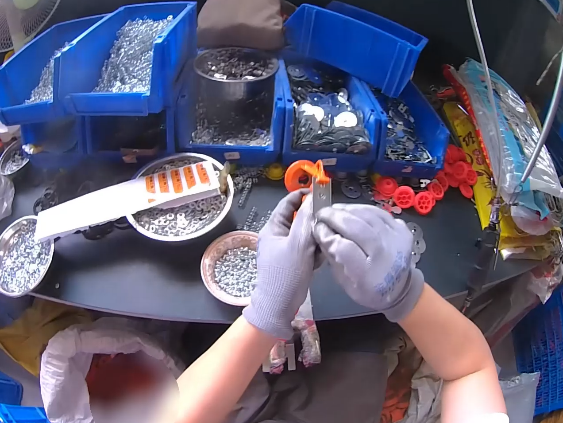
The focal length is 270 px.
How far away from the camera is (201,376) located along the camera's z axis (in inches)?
9.72

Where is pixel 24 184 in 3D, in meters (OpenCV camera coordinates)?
(-0.613, -0.055, 0.434)

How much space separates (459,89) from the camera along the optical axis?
712 millimetres

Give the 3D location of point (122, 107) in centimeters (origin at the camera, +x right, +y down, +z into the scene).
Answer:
(-25.4, -16.9, 36.4)

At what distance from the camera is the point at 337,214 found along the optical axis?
0.781ft

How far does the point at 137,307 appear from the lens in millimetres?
376

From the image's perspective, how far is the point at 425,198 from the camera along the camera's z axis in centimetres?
57.5

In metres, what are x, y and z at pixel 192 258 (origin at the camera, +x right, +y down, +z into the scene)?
(-0.151, 0.083, 0.444)

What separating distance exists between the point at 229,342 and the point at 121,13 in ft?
2.269

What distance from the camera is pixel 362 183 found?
60.2cm

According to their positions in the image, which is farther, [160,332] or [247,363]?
[160,332]

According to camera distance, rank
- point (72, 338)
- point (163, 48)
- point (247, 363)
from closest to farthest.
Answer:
point (247, 363)
point (163, 48)
point (72, 338)

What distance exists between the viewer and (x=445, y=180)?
616mm

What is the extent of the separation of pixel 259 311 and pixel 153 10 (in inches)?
26.61

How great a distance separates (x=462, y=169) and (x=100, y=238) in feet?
2.926

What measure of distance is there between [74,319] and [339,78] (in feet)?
3.727

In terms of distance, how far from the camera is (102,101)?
1.138 ft

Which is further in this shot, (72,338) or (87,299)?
(72,338)

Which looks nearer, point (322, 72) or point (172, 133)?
point (172, 133)

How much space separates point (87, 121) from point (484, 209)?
3.216 feet

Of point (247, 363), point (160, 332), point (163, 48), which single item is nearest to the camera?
point (247, 363)

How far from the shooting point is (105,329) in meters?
0.457

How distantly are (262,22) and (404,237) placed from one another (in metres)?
0.589
